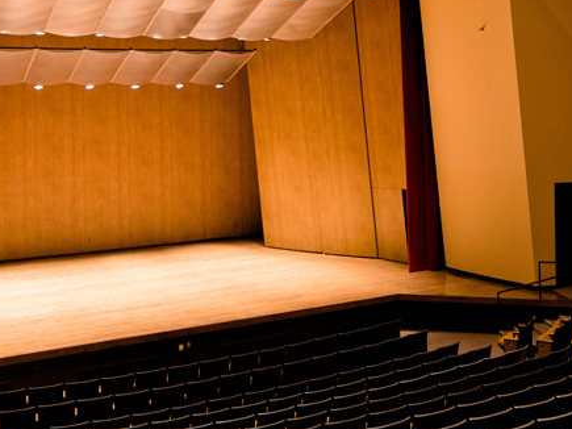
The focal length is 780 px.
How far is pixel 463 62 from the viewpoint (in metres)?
13.9

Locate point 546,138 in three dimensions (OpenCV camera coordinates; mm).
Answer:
(4400, -1286, 12623)

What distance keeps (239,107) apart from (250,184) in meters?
2.34

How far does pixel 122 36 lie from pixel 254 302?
19.7 feet

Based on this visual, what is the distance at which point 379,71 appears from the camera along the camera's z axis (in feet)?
53.5

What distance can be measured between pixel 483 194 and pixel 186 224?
35.4 feet

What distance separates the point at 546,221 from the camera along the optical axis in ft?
42.0

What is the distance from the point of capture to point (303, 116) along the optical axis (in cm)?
1878

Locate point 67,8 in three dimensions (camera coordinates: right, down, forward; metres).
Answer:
(-3.81, -3.68, 13.71)

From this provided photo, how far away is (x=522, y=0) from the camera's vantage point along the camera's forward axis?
40.9 ft

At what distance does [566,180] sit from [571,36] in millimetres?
2478

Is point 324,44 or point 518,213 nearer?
point 518,213

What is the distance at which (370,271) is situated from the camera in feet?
52.4

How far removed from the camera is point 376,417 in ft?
21.8

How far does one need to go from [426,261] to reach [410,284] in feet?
3.86

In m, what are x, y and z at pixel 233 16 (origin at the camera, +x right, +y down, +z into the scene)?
(-0.98, -3.88, 14.83)

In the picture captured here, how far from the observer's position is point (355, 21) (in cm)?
1673

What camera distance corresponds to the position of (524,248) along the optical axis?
513 inches

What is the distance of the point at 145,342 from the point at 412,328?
4.68 meters
